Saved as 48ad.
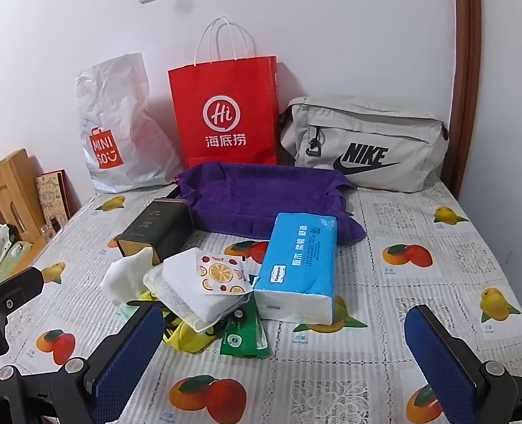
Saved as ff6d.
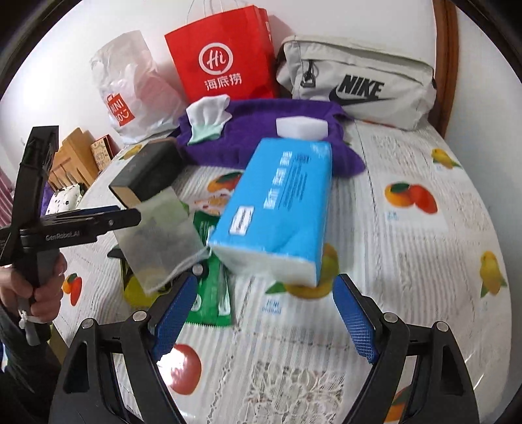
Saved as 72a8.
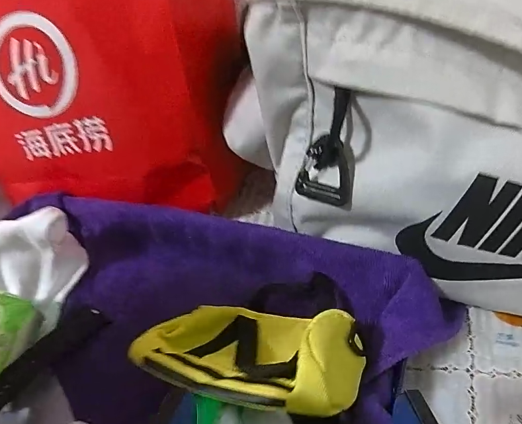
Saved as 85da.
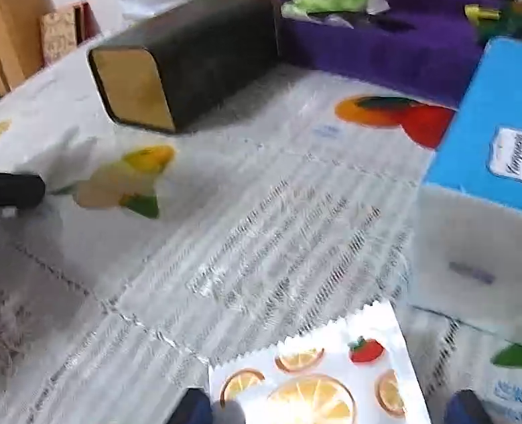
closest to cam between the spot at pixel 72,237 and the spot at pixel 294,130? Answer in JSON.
{"estimate": "spot at pixel 72,237"}
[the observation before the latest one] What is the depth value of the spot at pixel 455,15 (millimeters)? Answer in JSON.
{"estimate_mm": 160}
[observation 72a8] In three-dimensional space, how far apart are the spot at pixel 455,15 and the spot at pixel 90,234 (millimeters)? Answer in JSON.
{"estimate_mm": 288}
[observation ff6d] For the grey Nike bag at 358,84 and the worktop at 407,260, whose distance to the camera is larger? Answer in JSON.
{"estimate": "grey Nike bag"}
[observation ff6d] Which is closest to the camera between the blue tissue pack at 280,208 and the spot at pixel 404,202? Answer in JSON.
{"estimate": "blue tissue pack at 280,208"}
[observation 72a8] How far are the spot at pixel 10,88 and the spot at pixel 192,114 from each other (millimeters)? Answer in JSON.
{"estimate_mm": 148}
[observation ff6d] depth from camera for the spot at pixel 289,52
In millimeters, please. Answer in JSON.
{"estimate_mm": 309}
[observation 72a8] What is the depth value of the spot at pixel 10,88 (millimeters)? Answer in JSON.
{"estimate_mm": 257}
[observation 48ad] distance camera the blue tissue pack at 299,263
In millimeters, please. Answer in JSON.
{"estimate_mm": 324}
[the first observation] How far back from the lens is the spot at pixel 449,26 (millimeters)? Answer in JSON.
{"estimate_mm": 504}
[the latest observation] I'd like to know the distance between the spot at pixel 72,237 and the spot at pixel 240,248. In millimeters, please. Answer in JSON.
{"estimate_mm": 94}
